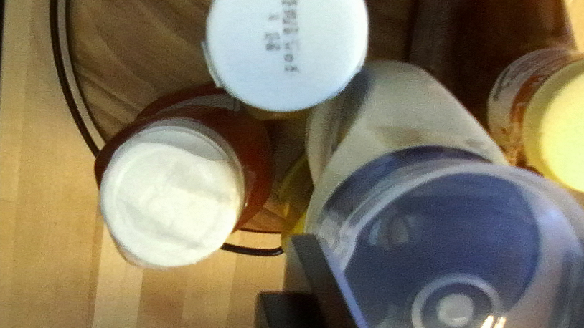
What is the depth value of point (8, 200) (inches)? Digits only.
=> 17.8
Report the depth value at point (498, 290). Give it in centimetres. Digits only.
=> 16.7
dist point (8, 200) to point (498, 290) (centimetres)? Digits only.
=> 36.0
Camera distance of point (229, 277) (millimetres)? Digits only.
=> 464
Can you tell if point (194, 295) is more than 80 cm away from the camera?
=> no
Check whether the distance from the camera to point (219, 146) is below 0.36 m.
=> yes
